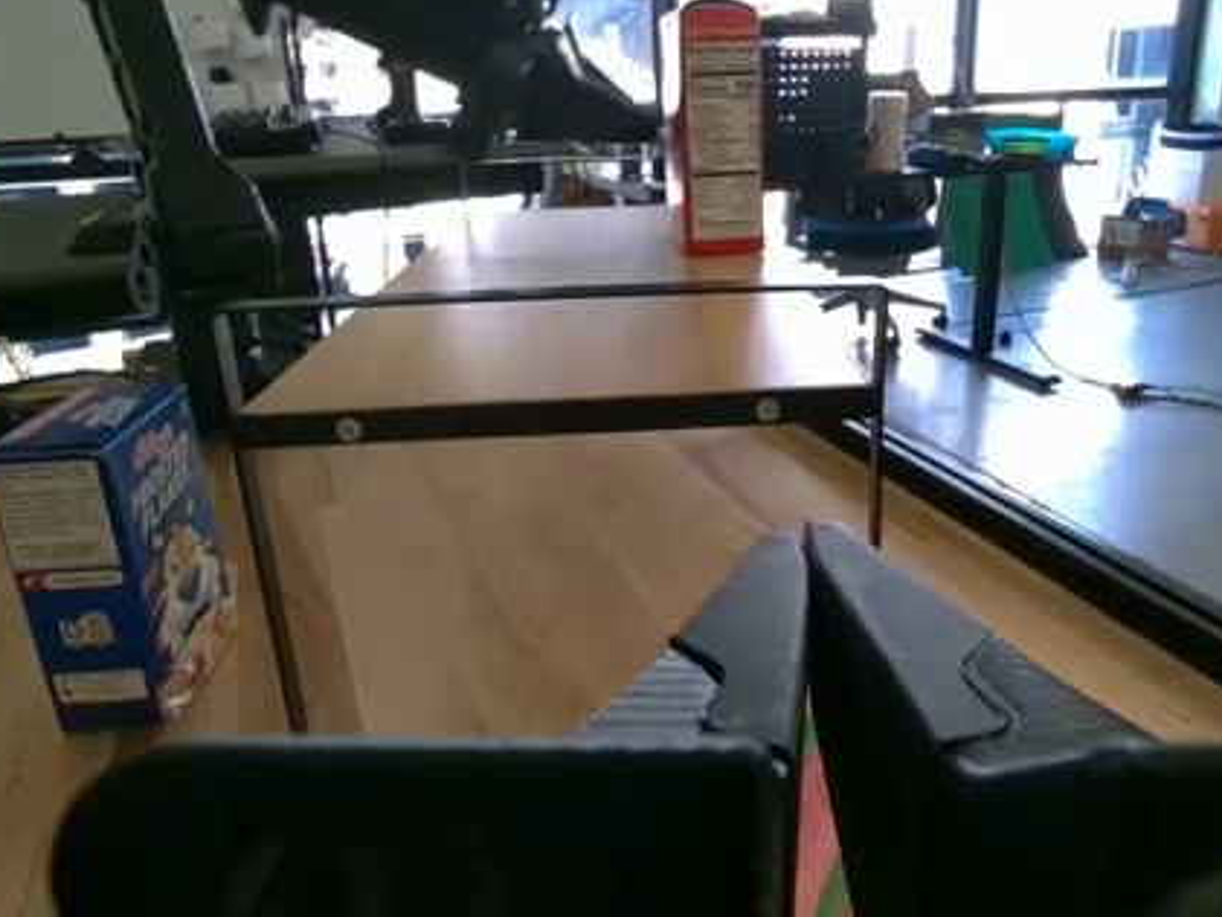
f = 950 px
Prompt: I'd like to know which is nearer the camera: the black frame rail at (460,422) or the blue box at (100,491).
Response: It looks like the black frame rail is nearer.

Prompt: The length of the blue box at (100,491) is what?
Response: Roughly 13.0 cm.

